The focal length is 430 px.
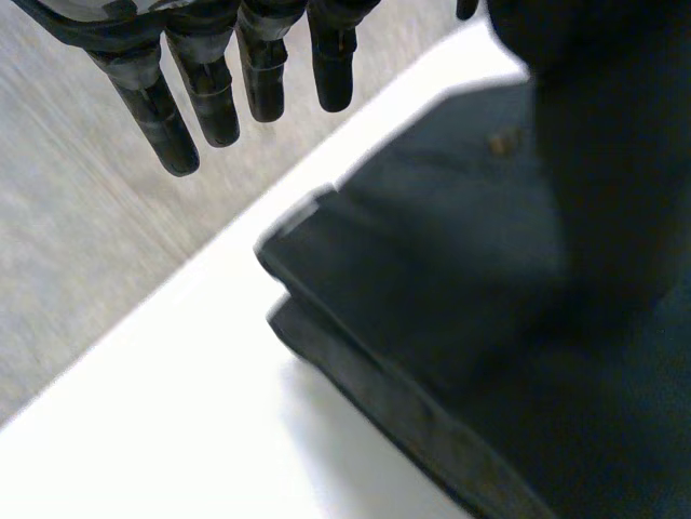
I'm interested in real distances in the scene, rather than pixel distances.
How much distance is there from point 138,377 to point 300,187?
0.293m

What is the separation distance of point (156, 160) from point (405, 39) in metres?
0.495

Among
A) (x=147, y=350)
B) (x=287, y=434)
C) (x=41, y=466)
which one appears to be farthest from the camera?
(x=147, y=350)

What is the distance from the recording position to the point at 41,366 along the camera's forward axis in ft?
1.614

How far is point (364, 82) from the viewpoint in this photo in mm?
718

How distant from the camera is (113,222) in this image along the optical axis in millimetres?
521

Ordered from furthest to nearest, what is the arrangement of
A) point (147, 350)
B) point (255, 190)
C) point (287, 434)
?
point (255, 190) → point (147, 350) → point (287, 434)

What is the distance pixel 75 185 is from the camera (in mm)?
493

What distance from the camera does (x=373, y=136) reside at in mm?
544

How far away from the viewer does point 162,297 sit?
0.515m

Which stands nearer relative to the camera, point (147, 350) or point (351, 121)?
point (147, 350)

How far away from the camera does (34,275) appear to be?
1.569 ft

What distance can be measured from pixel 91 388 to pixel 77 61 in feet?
1.200

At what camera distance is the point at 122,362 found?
1.367 feet

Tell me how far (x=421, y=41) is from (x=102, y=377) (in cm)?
74.6

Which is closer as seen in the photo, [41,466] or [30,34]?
[41,466]

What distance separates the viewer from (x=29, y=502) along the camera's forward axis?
1.002 ft

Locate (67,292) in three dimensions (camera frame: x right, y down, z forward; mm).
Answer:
(-332, 35, 499)

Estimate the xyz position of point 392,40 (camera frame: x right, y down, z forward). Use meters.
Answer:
(0.081, -0.392, 0.743)

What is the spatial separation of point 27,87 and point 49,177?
97 mm

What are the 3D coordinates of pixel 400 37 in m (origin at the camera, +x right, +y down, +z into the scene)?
(0.095, -0.404, 0.753)

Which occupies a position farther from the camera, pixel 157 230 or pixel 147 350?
pixel 157 230

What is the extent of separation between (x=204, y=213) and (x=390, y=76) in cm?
41.4
